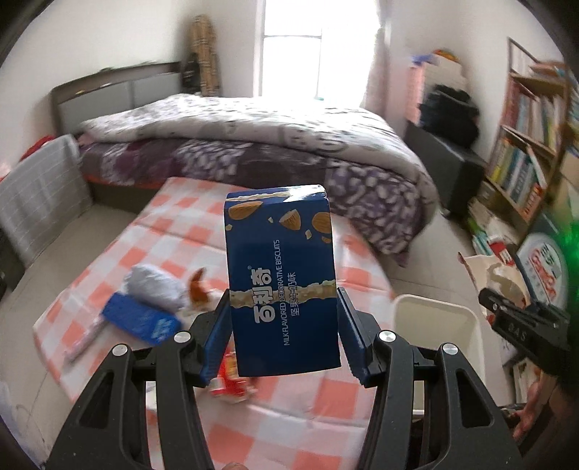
> Depth estimate for the checked table @ x=152, y=224, please. Measure in inches. No need to be exact.
19 inches.
> Is a small blue pack visible? Yes or no?
Yes.
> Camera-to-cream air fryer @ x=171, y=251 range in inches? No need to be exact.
No cream air fryer visible.
> Determine the physical width of the blue biscuit box. Measure in inches. No need to be exact.
2 inches.
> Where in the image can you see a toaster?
Not found.
